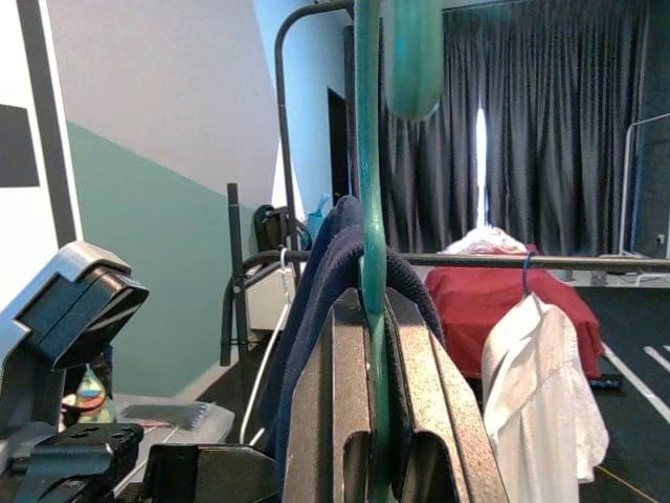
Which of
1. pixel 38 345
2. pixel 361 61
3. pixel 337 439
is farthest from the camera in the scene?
pixel 38 345

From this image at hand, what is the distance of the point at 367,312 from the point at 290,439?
29 millimetres

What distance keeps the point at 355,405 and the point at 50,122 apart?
4.306 ft

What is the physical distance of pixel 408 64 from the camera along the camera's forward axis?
0.078 m

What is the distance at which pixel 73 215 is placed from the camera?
1.152 metres

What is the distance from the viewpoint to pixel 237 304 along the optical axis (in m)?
0.752

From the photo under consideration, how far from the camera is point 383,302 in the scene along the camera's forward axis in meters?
0.086

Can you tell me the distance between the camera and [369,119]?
92mm

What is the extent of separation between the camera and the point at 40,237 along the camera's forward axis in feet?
3.523

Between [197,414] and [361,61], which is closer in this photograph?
[361,61]

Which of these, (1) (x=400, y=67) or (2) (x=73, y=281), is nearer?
(1) (x=400, y=67)

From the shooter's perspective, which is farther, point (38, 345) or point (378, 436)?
point (38, 345)

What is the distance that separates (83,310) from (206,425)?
88.3 centimetres

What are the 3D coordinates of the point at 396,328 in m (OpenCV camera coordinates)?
(0.012, 0.015, 0.081)

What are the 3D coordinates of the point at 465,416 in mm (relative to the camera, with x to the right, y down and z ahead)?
(21, 26, 67)

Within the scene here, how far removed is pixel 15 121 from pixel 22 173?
0.410 feet

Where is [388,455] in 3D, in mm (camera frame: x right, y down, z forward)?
(9, 35, 73)

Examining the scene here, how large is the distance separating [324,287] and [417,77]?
5.3cm

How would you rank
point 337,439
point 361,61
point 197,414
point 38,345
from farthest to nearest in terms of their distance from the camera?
1. point 197,414
2. point 38,345
3. point 361,61
4. point 337,439

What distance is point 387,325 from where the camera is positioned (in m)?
0.082

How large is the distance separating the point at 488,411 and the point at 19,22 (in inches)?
53.32

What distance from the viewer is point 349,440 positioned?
0.062 m

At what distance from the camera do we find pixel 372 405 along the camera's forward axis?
0.219 feet
